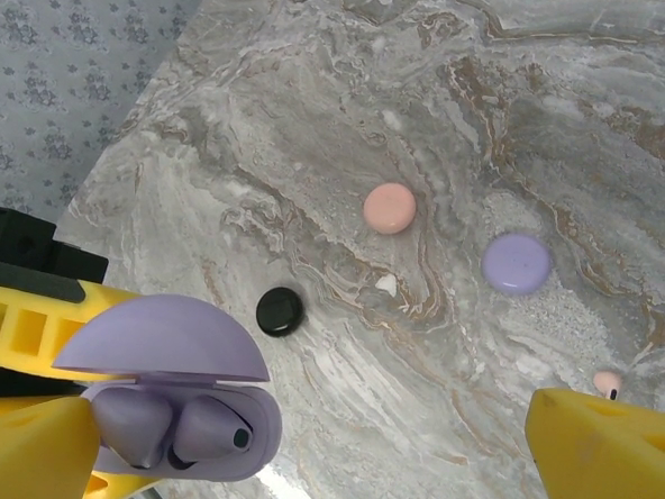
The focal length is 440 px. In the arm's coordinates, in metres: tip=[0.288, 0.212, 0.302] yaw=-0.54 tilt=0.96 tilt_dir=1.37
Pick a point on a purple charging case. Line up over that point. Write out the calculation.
Purple charging case: at (264, 429)
Where the gripper would land: (478, 441)
Offset right in the picture ~ -0.012 m
Offset up in the picture ~ -0.003 m
Picture right, in the arm's axes = (cos(yaw), sin(yaw)) = (cos(-0.54), sin(-0.54)) = (0.858, -0.514)
Picture up, in the arm's axes = (-sin(yaw), cos(yaw)) = (0.514, 0.858)
Move = offset right * picture right + offset up * picture up = -0.012 * (0.858, -0.514) + (-0.003) * (0.514, 0.858) = (-0.012, 0.004) m
Target = tip + move = (0.288, 0.212) + (-0.012, 0.004) = (0.276, 0.216) m
Length of the move = sqrt((-0.012)**2 + 0.004**2) = 0.013 m
Lined up to begin with (within 0.02 m)? 0.013 < 0.02, so yes
